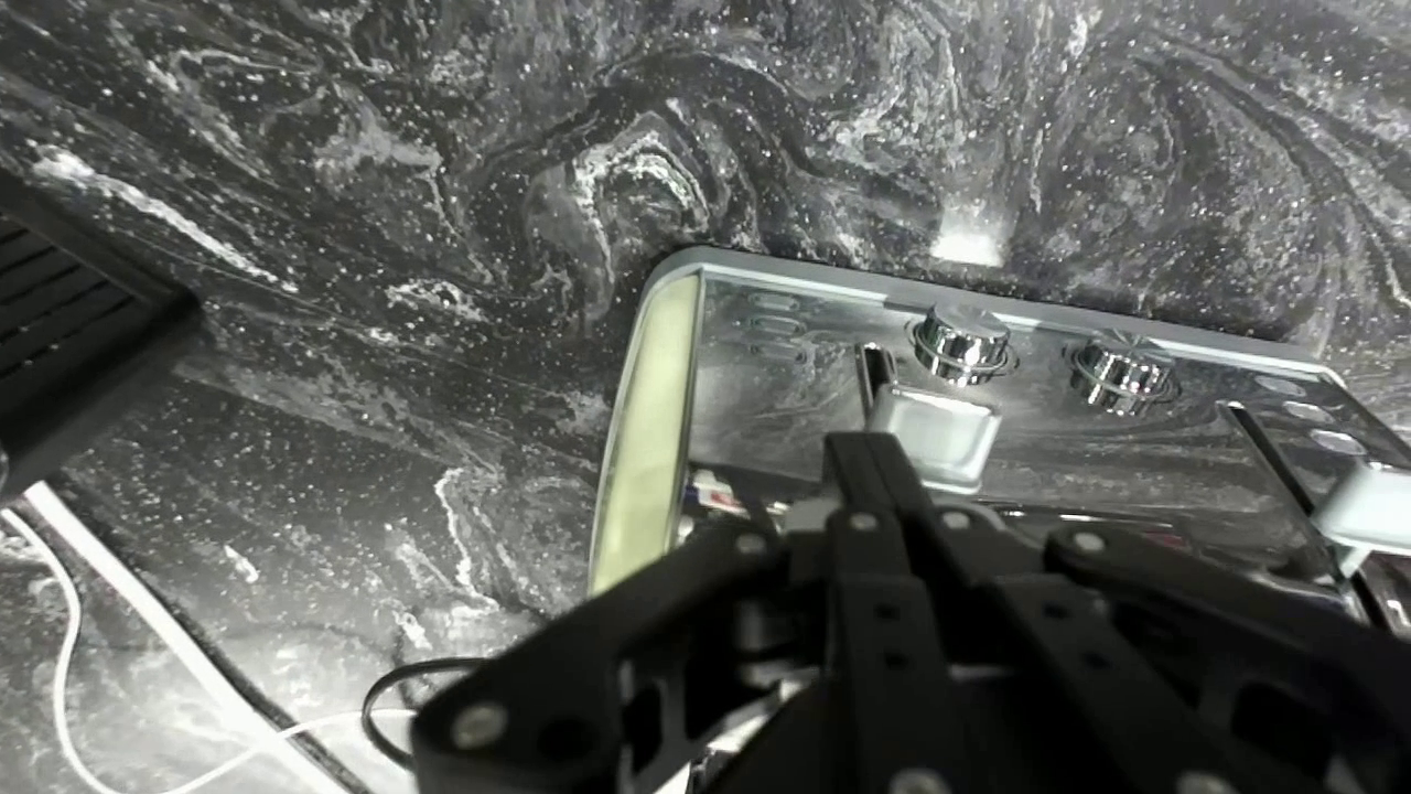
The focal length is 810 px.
[request] The round knob at x=962, y=334 — depth in centimetres?
[reply] Approx. 26.3 centimetres
[request] Quick check: width of the round knob at x=962, y=334 in centimetres?
[reply] Approx. 2.9 centimetres
